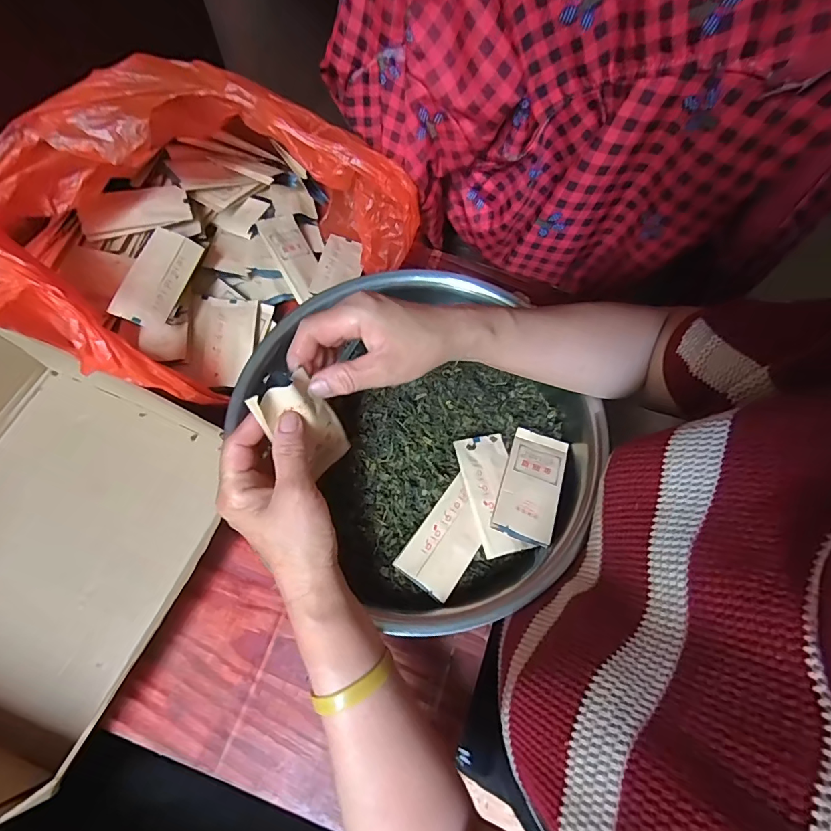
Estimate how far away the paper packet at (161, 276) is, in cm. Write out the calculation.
Opposite edges: (181, 234), (132, 322)
Real size ~ 10.7 cm
Apparent size = sqrt((181 - 132)**2 + (322 - 234)**2) = 101 px
Focal length ~ 450 px
Depth = focal length * real size / apparent size = 450 * 10.7 / 101 = 47.7 cm
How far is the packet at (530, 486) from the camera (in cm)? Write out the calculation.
Opposite edges: (547, 436), (519, 540)
Real size ~ 10.1 cm
Apparent size = sqrt((547 - 519)**2 + (540 - 436)**2) = 108 px
Depth = focal length * real size / apparent size = 450 * 10.1 / 108 = 42.1 cm
